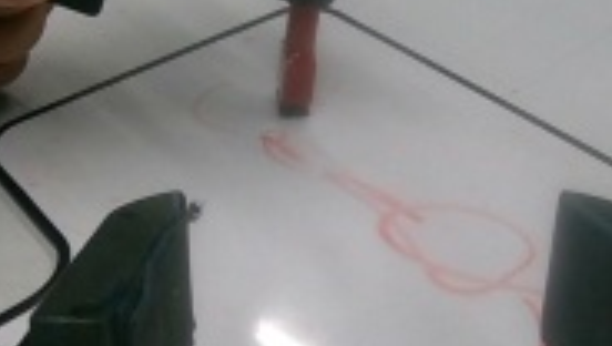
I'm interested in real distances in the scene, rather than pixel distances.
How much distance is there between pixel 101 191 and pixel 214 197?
37 millimetres

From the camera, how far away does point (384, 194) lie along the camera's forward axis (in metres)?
0.232

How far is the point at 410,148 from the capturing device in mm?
250

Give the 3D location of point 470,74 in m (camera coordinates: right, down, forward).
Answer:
(0.066, -0.039, 0.293)

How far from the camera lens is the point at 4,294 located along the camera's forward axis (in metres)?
0.204

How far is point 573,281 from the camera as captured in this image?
0.319ft

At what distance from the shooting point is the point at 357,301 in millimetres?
198

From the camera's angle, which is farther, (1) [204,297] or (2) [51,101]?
(2) [51,101]

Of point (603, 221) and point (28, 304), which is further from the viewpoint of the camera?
point (28, 304)

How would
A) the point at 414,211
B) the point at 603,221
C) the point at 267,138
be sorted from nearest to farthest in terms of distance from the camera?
the point at 603,221
the point at 414,211
the point at 267,138

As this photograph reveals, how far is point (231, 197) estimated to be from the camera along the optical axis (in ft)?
0.754

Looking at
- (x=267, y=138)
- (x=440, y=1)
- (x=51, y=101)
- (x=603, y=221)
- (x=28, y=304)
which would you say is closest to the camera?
(x=603, y=221)

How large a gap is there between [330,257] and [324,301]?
16 mm

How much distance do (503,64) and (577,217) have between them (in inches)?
8.40

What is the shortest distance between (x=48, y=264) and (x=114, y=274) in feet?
0.482

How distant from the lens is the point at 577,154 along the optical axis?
24.9cm

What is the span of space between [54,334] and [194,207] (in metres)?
0.151

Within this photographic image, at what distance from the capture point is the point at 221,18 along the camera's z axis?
32.5 cm

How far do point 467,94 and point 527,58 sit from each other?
0.149 ft

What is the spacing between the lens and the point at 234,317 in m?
0.193

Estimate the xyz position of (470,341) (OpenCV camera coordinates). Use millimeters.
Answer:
(43, 44, 188)

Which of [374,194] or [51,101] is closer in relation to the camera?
[374,194]

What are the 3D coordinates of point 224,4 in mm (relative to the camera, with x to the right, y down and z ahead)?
(-37, -76, 335)
